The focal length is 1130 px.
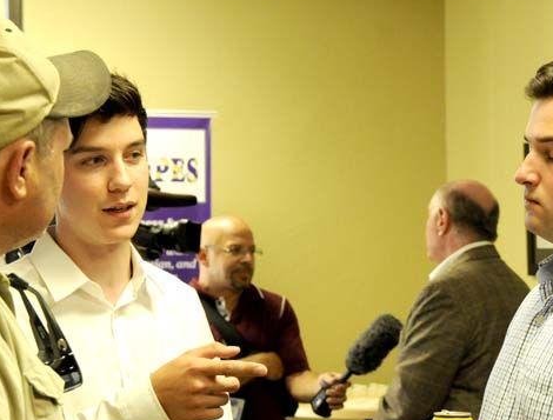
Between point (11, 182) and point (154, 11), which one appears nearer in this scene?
point (11, 182)

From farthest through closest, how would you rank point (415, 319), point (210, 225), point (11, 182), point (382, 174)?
1. point (382, 174)
2. point (210, 225)
3. point (415, 319)
4. point (11, 182)

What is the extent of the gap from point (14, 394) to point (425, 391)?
2.48 metres

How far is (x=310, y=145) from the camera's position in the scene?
18.7ft

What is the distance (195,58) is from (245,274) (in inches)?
52.7

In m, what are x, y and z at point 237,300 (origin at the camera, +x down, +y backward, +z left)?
(0.38, -4.77, 0.17)

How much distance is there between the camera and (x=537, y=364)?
6.73 ft

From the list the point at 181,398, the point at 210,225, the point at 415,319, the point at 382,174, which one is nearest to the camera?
the point at 181,398

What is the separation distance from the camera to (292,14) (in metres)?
5.66

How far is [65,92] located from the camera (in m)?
1.65

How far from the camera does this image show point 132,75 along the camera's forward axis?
542 cm

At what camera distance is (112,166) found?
216 cm

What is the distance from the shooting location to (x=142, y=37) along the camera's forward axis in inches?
216

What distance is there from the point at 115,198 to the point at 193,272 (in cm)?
317

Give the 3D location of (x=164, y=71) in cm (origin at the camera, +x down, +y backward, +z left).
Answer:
(-67, -550, 54)

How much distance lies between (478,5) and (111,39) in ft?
5.89

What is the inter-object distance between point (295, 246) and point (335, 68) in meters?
0.92

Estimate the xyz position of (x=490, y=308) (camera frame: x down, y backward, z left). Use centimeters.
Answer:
(32, -368, -70)

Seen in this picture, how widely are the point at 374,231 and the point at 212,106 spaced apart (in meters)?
1.05

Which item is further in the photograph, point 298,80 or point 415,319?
point 298,80

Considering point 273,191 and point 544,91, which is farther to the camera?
point 273,191

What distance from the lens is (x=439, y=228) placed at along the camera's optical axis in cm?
408

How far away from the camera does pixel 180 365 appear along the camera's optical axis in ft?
6.00
